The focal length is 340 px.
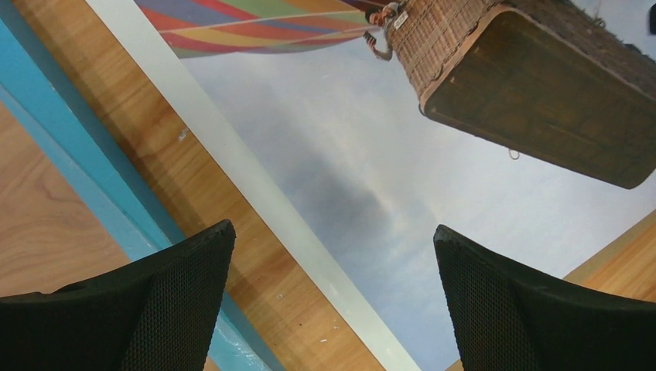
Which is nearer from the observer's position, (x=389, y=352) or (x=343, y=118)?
(x=343, y=118)

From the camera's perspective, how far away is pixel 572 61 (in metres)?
0.194

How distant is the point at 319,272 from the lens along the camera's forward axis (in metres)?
0.190

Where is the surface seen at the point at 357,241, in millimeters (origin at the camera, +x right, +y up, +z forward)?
(13, -30, 191)

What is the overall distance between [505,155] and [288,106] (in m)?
0.130

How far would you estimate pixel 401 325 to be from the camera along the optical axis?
205mm

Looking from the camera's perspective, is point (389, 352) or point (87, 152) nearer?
point (87, 152)

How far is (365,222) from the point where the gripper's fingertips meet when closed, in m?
0.044

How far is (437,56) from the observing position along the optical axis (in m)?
0.180

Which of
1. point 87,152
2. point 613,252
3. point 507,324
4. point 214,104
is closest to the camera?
point 507,324

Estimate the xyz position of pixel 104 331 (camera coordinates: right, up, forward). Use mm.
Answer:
(-48, -30, 68)

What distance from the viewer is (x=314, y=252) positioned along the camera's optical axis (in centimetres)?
18.8

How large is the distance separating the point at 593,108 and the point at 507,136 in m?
0.060

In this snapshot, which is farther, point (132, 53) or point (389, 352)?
point (389, 352)

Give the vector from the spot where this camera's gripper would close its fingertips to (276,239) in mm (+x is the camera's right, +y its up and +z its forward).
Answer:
(-31, -10, 36)

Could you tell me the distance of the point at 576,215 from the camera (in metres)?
0.213

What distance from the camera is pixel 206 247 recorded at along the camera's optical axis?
0.399 feet

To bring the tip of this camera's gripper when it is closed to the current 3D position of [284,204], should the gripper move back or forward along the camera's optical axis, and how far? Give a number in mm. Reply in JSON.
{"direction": "forward", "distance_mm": 31}

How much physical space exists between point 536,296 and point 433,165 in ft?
0.400

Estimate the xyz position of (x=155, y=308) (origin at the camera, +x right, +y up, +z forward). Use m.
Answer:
(-0.047, -0.031, 0.087)

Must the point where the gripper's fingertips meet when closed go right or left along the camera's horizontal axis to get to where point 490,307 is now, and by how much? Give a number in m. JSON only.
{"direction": "right", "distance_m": 0.046}

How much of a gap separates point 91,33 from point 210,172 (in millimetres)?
82

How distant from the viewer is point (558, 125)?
0.654 ft

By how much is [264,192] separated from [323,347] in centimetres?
10.2

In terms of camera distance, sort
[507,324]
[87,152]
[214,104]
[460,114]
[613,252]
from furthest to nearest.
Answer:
[613,252] > [460,114] > [214,104] > [87,152] > [507,324]

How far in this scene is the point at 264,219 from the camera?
180 millimetres

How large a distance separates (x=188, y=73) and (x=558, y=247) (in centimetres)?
24.2
